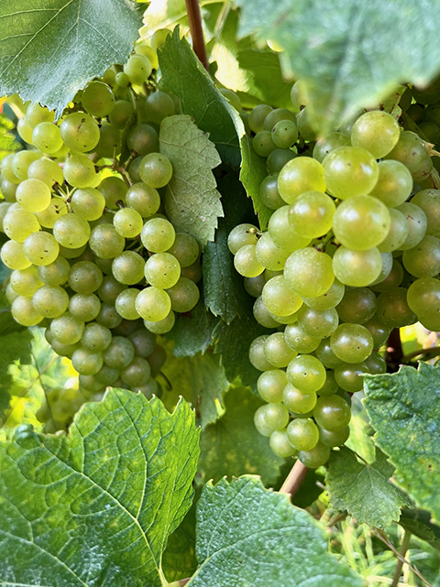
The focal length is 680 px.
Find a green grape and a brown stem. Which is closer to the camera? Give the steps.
Green grape: pixel (361, 222), depth ≈ 15.9 cm
Brown stem: pixel (394, 351), depth ≈ 23.6 cm
Comparison: 15.9 < 23.6
Closer to the camera: green grape
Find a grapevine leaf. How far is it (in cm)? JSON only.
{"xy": [191, 178], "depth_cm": 21.7}
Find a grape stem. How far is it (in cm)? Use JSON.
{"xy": [294, 479], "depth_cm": 22.6}
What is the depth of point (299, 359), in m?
0.193
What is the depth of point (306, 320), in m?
0.185
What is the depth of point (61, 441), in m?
0.178
